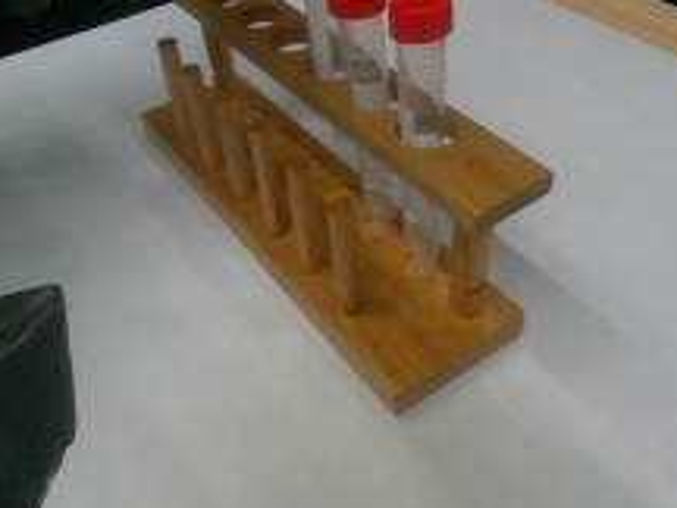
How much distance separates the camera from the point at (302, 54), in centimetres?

29.4 centimetres

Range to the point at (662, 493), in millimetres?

235 millimetres

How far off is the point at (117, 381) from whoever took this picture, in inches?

11.1 inches

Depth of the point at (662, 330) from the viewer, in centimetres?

28.5 centimetres

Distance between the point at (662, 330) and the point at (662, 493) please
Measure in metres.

0.076 metres

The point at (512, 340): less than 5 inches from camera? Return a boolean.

false

